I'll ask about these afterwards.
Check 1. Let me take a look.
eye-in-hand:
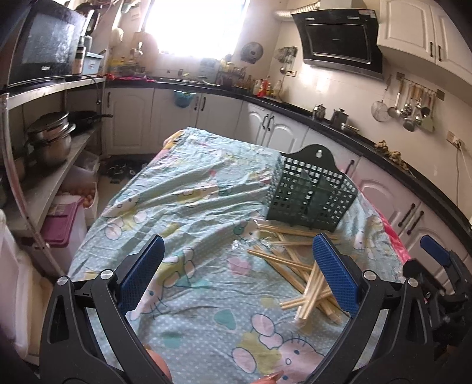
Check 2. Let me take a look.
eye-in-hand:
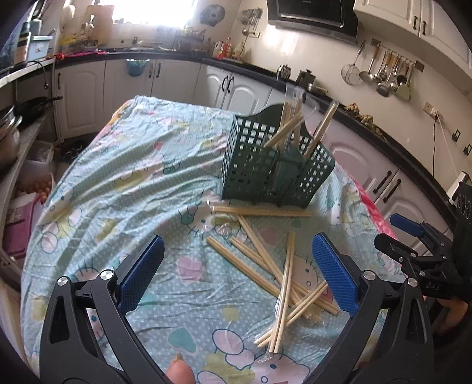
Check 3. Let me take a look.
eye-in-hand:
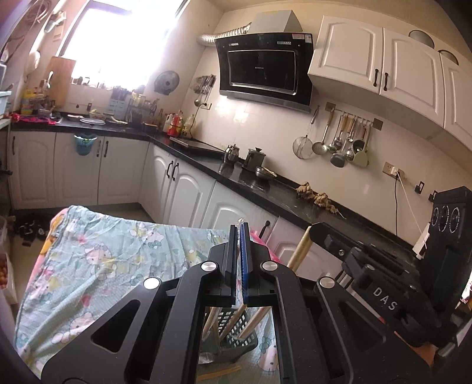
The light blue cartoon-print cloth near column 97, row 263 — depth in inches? 13.0 inches
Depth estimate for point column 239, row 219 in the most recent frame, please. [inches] 34.8 inches
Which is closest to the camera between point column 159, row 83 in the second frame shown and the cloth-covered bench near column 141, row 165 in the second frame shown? the cloth-covered bench near column 141, row 165 in the second frame shown
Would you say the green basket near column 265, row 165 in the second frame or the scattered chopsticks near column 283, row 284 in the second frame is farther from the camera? the green basket
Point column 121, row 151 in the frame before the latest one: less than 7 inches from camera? no
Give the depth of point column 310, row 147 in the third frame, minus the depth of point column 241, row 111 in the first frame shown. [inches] -18.6 inches
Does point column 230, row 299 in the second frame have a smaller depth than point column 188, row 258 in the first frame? yes
